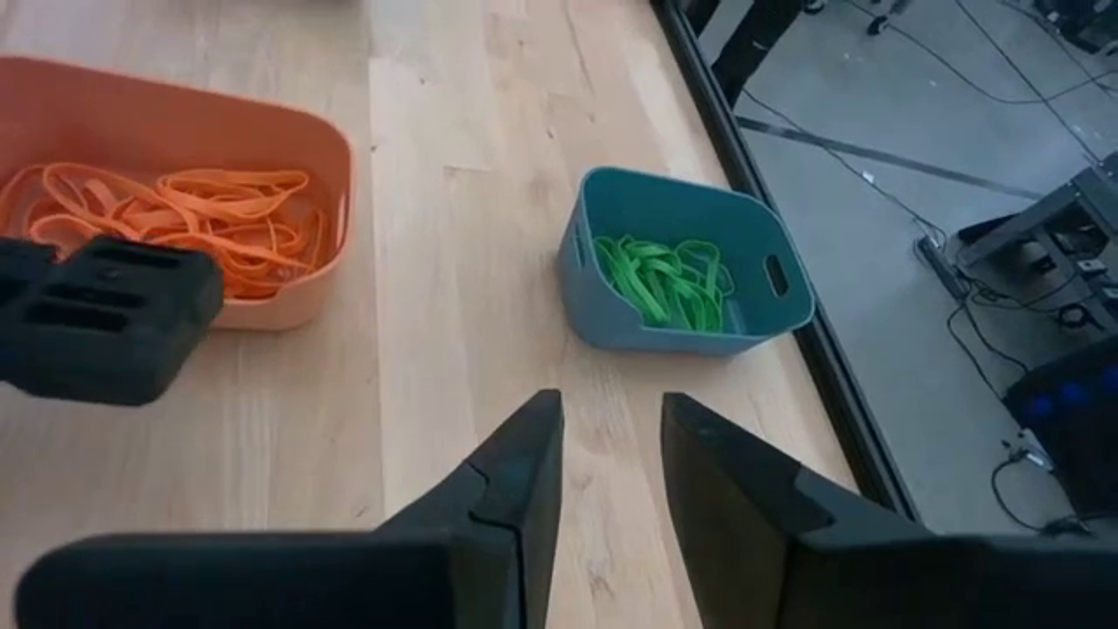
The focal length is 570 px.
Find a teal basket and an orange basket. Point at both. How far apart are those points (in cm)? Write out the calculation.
Teal basket: pixel (654, 208), depth ≈ 37.8 cm
Orange basket: pixel (142, 128), depth ≈ 26.4 cm
Offset across the image ≈ 25.9 cm
Depth offset = 37.8 − 26.4 = 11.4 cm
Straight-line distance = √(offset across the image² + depth offset²) = √(25.9² + 11.4²) = 28.3 cm
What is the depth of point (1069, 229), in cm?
213.1
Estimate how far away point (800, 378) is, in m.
0.402
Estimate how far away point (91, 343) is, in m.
0.133
